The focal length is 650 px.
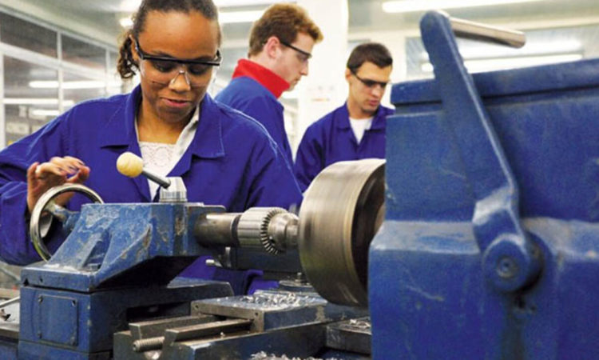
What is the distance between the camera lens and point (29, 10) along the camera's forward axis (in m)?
5.92

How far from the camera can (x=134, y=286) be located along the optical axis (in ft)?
3.05

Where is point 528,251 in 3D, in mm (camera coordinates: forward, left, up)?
(483, -170, -53)

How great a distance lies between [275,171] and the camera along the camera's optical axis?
1521mm

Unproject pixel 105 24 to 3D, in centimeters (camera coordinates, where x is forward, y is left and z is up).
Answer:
(694, 206, 165)

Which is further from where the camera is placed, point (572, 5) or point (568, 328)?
point (572, 5)

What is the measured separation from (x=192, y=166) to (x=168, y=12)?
12.5 inches

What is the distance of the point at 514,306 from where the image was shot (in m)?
0.50

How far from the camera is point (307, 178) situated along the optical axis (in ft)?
9.06

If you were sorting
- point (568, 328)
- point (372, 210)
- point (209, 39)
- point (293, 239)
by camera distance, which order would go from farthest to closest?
point (209, 39) → point (293, 239) → point (372, 210) → point (568, 328)

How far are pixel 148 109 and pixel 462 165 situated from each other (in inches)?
41.0

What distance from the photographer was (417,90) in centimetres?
57

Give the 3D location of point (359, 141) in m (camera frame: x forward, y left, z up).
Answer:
(2.86, -0.26, 0.17)

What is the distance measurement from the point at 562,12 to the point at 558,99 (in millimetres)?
7017

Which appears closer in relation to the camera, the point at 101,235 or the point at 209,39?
the point at 101,235

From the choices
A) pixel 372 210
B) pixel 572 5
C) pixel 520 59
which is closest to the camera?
pixel 372 210

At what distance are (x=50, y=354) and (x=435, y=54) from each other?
68cm

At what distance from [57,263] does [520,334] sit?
2.28ft

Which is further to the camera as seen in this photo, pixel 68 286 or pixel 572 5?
pixel 572 5

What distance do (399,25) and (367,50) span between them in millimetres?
4551

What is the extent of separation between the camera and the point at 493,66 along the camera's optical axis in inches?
359

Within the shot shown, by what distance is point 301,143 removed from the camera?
2.84m

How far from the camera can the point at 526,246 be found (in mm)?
484
